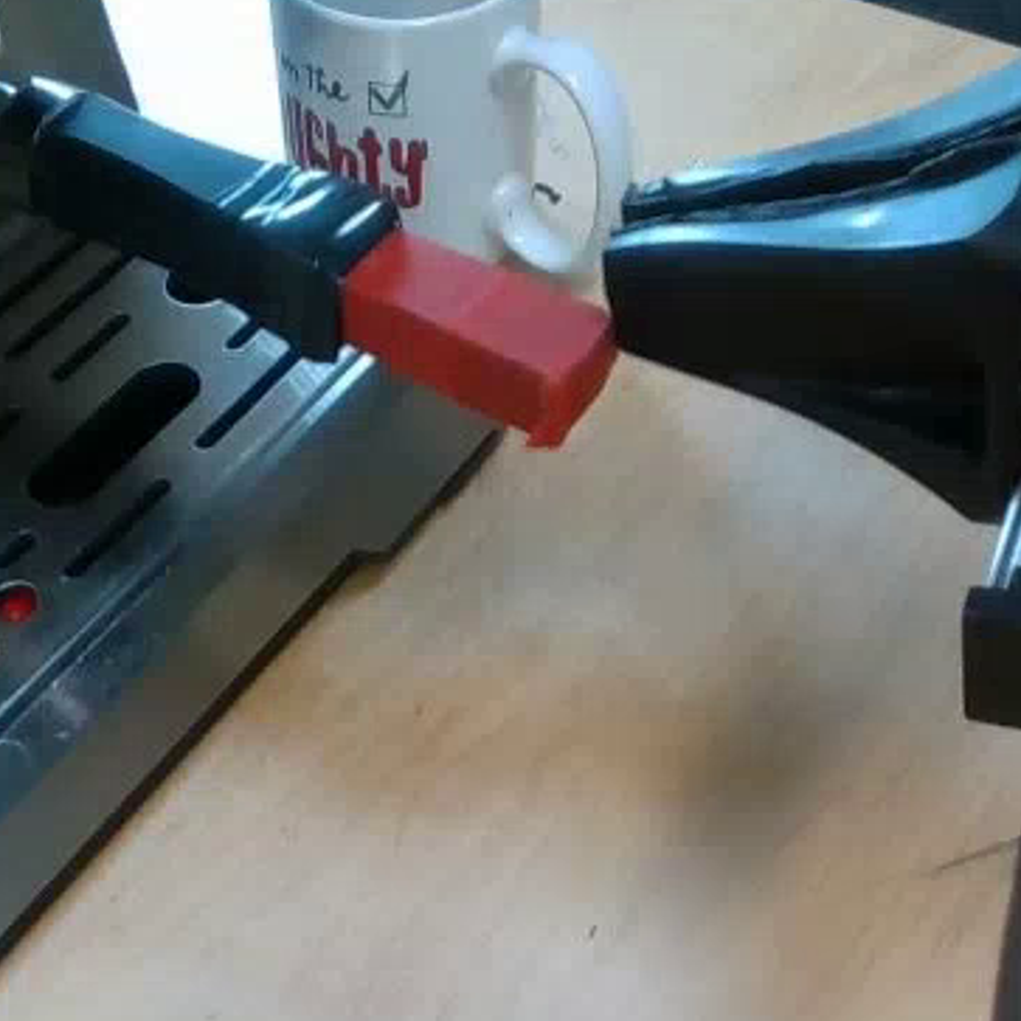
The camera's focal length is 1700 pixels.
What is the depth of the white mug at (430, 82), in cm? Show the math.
Actual span ≈ 9.6 cm
Edge pixels: (283, 98), (599, 64)
Span in the image = sqrt((599 - 283)^2 + (98 - 64)^2) = 318 px
Depth = focal length * actual span / span in the image = 1700 * 9.6 / 318 = 51.3 cm
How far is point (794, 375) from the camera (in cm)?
27.5
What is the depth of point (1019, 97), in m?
0.255
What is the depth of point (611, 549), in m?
0.472
